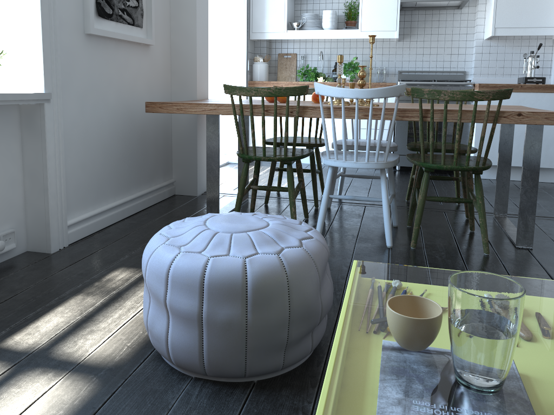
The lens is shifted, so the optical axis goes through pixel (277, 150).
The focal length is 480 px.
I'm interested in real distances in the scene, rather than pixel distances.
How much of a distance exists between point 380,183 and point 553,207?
131 centimetres

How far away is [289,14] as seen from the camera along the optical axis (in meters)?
5.18

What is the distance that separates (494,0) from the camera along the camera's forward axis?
175 inches

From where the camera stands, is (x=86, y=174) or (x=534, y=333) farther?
(x=534, y=333)

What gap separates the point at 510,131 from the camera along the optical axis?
9.77 feet

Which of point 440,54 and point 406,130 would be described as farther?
point 440,54

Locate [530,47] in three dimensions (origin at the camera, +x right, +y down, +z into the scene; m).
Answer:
(2.54, -1.03, 4.77)

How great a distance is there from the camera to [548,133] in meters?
4.20

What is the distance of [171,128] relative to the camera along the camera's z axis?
138 inches

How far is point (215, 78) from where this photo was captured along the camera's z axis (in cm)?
1424

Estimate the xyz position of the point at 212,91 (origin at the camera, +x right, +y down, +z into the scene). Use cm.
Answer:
(-192, -178, 1428)

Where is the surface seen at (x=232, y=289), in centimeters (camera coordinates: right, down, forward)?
(-11, 36, 124)

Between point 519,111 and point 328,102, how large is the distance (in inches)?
47.9

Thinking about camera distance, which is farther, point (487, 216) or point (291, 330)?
point (487, 216)

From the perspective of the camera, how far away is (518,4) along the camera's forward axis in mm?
4409

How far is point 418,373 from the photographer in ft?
29.9

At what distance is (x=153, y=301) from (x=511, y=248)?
6.35 ft

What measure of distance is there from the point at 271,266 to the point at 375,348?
8904mm

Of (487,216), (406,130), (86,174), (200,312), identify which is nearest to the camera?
(200,312)

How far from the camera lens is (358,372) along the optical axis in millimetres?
9436

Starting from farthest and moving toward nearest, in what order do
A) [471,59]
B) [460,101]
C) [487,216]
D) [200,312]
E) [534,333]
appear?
1. [534,333]
2. [471,59]
3. [487,216]
4. [460,101]
5. [200,312]

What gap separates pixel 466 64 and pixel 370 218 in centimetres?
284

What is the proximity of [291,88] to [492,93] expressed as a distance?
0.96 metres
